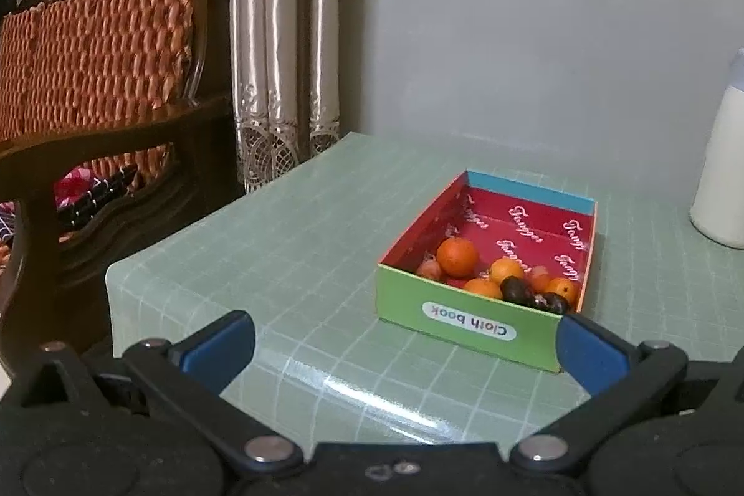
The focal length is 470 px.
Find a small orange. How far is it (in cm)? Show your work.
Location: (455, 254)
Opposite edges: (436, 257), (478, 257)
Span in the image = 478 - 436 = 42 px
Actual span ≈ 4.1 cm
Distance from the camera = focal length × actual span / span in the image = 470 × 4.1 / 42 = 45.9 cm
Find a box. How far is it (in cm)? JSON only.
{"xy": [535, 225], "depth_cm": 54.9}
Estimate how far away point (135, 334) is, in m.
0.415
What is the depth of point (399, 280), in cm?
36.5
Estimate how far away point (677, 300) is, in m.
0.431
